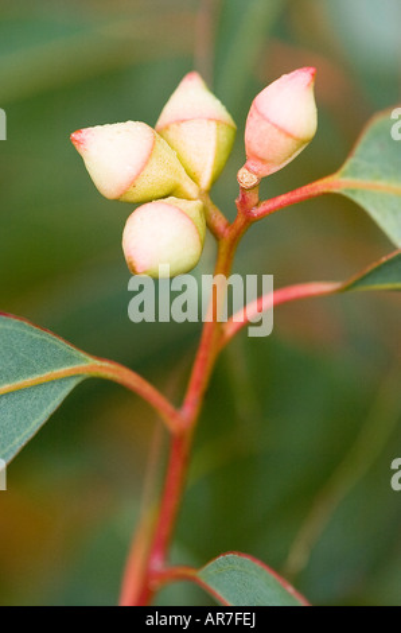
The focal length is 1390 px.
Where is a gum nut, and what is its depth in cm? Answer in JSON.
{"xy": [132, 162], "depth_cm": 14.8}
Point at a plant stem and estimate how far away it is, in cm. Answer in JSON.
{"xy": [186, 435], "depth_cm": 17.0}
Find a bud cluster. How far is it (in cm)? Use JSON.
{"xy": [193, 162], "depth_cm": 15.5}
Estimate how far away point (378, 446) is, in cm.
22.9
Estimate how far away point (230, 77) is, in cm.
23.3
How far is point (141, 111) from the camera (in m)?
0.254
